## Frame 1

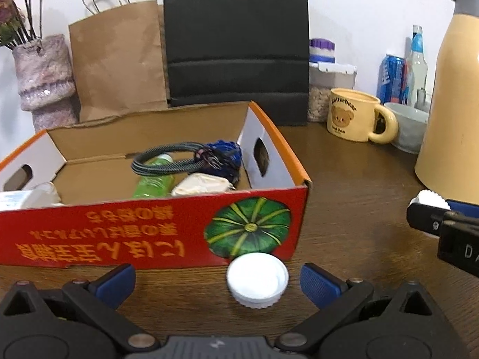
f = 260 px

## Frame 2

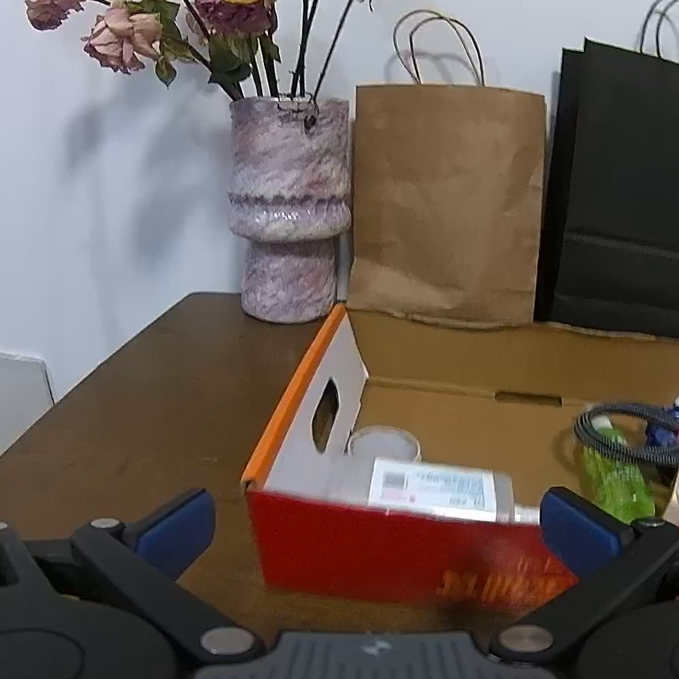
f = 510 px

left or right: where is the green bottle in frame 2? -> right
